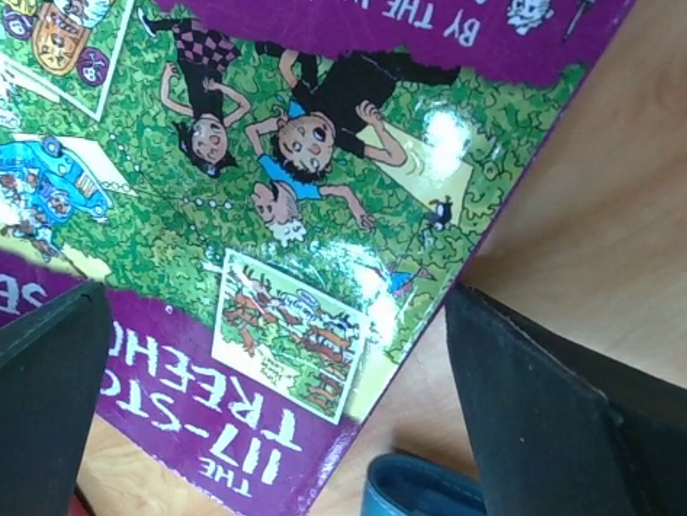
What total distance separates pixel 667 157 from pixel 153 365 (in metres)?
0.137

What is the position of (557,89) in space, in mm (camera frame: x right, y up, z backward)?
(33, 27, -100)

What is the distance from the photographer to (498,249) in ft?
0.472

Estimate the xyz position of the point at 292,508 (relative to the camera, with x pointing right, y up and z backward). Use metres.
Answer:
(-0.015, -0.073, -0.187)

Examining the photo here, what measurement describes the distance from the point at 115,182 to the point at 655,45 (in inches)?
4.59

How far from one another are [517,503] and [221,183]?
0.276 feet

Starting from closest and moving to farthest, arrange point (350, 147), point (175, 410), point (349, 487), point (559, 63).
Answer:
point (559, 63), point (350, 147), point (175, 410), point (349, 487)

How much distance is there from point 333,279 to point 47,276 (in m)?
0.091

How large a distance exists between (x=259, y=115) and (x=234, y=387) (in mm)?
79

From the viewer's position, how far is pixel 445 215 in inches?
4.68

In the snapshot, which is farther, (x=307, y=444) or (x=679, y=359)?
(x=307, y=444)

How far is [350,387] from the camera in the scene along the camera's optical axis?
0.153 meters

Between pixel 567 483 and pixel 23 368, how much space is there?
8.3cm

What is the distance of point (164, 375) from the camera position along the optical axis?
17.7 centimetres

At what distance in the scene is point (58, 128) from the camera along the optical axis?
0.143 m

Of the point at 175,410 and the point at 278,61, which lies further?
the point at 175,410

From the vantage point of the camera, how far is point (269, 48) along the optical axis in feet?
0.374

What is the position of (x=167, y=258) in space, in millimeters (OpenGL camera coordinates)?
(-44, 0, -153)

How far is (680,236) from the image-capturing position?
0.126 meters

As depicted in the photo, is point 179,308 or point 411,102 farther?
point 179,308

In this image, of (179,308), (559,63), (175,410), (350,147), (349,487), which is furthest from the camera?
(349,487)

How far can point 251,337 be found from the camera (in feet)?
0.512

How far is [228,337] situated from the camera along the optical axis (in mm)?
159
